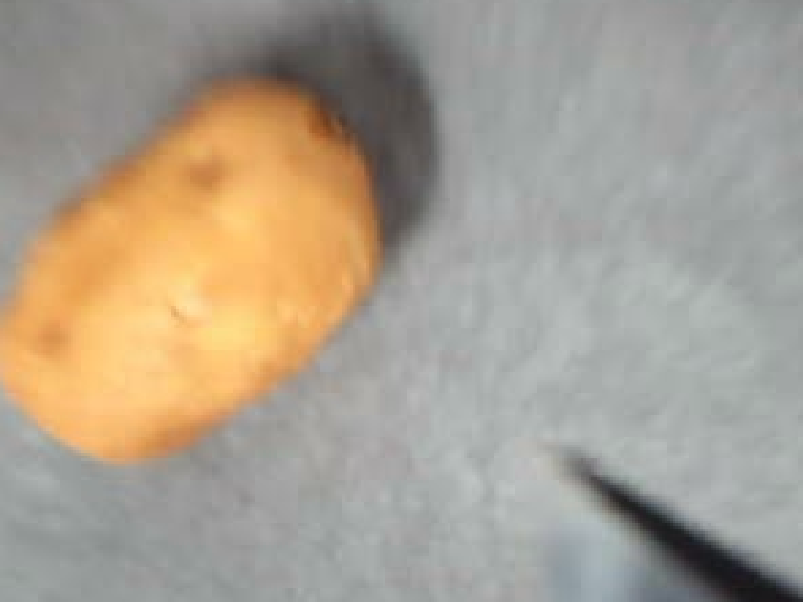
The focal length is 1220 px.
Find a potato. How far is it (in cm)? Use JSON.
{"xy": [215, 256], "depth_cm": 23.3}
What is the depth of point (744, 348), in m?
0.231
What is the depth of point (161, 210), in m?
0.238
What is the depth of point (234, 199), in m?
0.233
